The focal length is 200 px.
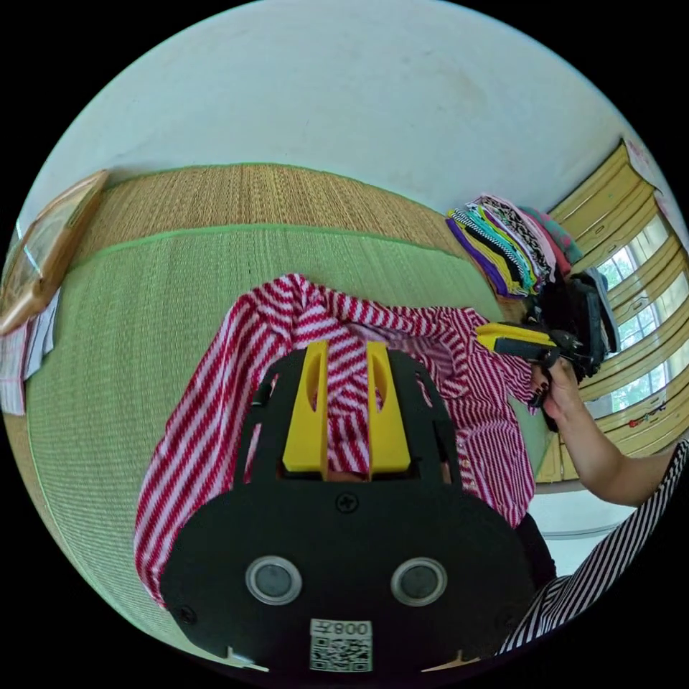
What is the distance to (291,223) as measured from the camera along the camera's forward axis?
0.306 m

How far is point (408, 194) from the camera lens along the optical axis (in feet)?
1.825

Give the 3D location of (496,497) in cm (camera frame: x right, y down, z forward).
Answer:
(28.5, 28.3, 26.2)

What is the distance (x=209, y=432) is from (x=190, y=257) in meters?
0.230

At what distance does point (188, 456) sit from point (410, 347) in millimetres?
315

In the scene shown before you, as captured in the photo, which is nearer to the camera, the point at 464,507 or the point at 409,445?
the point at 464,507

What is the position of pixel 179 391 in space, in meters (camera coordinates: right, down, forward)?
(-0.177, 0.042, 0.163)

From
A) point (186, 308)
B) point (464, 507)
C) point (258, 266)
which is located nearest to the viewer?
point (464, 507)

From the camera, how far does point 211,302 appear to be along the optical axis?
0.678 feet

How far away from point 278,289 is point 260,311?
0.041 metres

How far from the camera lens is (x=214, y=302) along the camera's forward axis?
208mm

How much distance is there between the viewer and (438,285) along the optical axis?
0.415 m

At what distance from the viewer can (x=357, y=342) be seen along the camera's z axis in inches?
10.13

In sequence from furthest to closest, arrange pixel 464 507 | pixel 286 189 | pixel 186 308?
1. pixel 286 189
2. pixel 186 308
3. pixel 464 507

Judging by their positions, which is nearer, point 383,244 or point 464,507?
point 464,507

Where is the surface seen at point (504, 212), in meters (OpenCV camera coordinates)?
(0.541, -0.482, 0.467)

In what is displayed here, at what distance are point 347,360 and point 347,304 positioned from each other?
0.078m

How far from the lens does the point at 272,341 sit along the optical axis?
0.217 metres

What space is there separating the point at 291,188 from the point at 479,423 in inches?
23.88

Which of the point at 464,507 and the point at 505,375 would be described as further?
the point at 505,375

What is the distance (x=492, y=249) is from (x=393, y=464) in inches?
30.78

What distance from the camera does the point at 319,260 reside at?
29.7cm

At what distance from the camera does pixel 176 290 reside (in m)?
0.189
